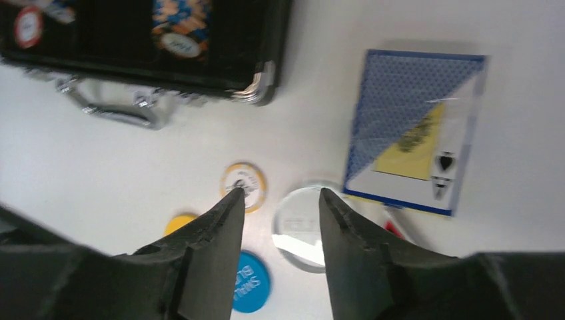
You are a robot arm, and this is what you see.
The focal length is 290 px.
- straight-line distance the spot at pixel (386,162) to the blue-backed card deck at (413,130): 2.4 cm
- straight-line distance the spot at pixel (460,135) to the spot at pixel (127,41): 27.1 cm
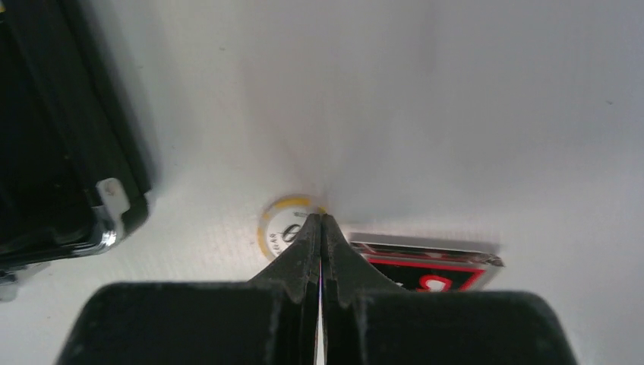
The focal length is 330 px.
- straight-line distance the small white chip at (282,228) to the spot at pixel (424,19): 10.8 cm
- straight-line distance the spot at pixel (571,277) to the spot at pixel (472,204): 6.3 cm
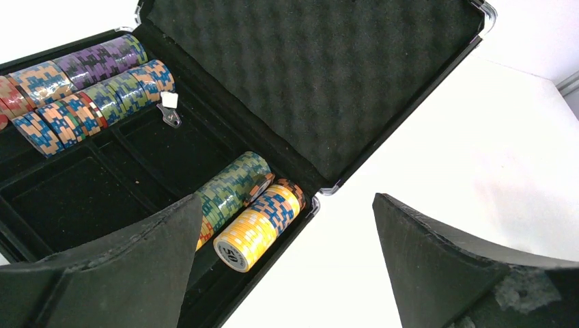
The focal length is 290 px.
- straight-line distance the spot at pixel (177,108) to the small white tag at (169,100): 1.3 cm
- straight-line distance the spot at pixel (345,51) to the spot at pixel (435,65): 7.8 cm
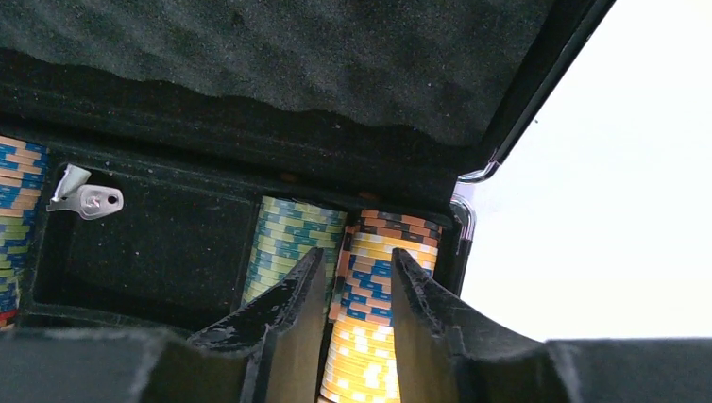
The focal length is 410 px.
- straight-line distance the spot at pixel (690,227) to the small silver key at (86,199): 31.5 cm
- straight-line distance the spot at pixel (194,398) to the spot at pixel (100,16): 16.4 cm
